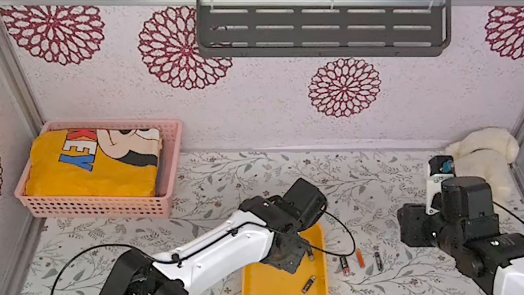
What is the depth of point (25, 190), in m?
1.066
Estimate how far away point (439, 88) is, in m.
1.157
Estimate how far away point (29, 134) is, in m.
1.181
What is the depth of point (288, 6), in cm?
95.2
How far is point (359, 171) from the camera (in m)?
1.207
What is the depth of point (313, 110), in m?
1.207
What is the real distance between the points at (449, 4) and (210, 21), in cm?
45.6
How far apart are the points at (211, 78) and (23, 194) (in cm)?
48.6
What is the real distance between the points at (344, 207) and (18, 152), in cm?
75.4
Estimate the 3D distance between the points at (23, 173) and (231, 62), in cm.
52.7
